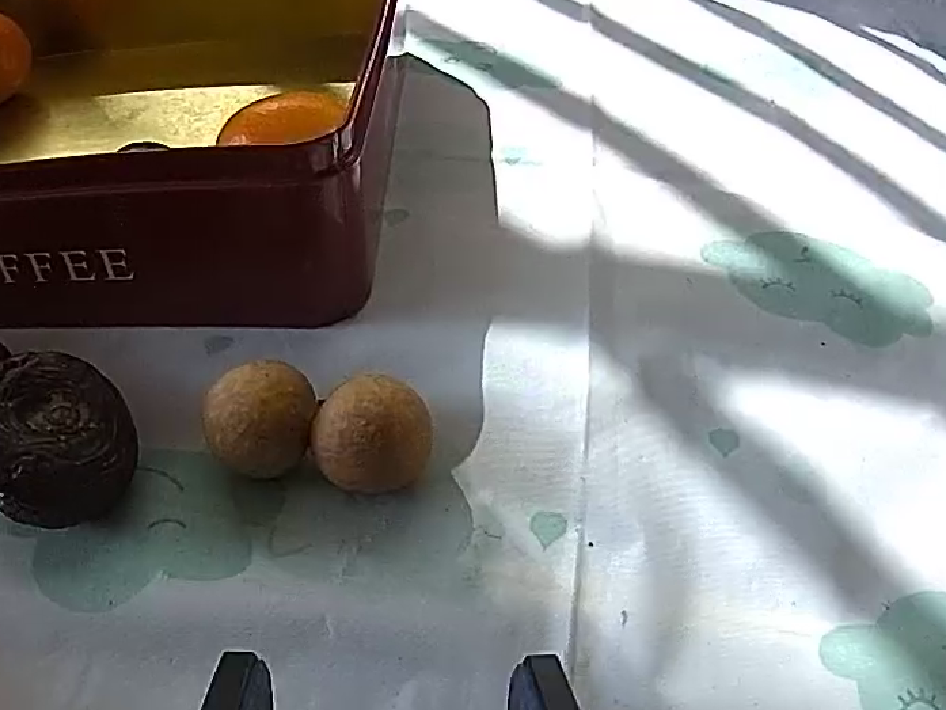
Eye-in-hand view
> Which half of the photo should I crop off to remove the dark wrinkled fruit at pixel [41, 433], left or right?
left
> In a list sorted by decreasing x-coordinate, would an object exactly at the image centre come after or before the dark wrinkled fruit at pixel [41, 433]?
before
